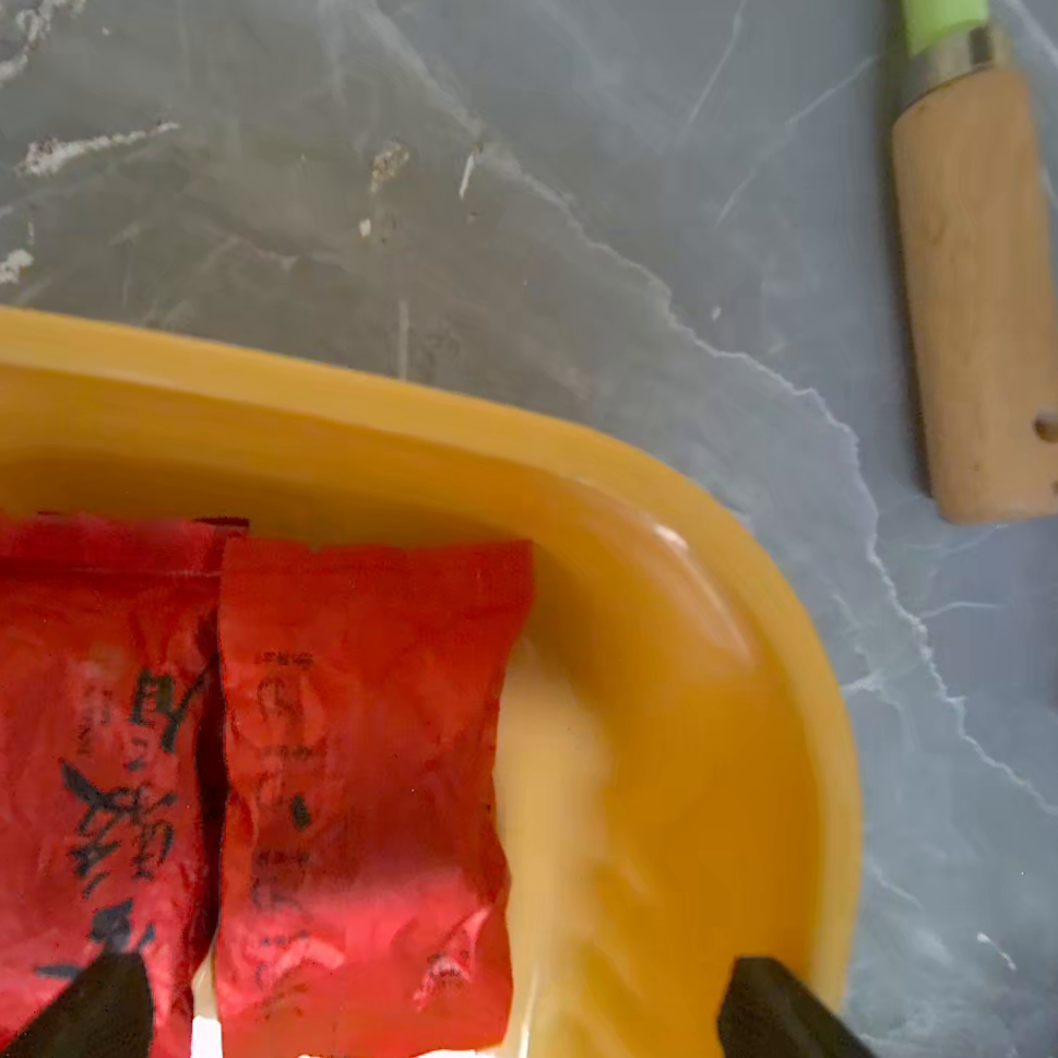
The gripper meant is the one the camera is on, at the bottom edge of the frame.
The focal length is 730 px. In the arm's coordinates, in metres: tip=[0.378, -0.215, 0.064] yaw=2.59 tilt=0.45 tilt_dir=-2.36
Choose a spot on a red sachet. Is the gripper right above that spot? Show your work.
Red sachet: pixel (364, 965)
Going straight down, the gripper lands at: (406, 911)
Error right in the image ~ -0.007 m
Error up in the image ~ -0.010 m
Image right, in the arm's axes = (cos(yaw), sin(yaw)) = (cos(2.59), sin(2.59)) = (-0.852, 0.524)
Image up, in the arm's axes = (-sin(yaw), cos(yaw)) = (-0.524, -0.852)
Move = error right * image right + error up * image up = -0.007 * (-0.852, 0.524) + (-0.010) * (-0.524, -0.852) = (0.011, 0.005) m
Target = tip + move = (0.378, -0.215) + (0.011, 0.005) = (0.389, -0.210) m
Distance to move = sqrt(0.011**2 + 0.005**2) = 0.012 m
Lined up (within 0.02 m)? 0.012 < 0.02, so yes
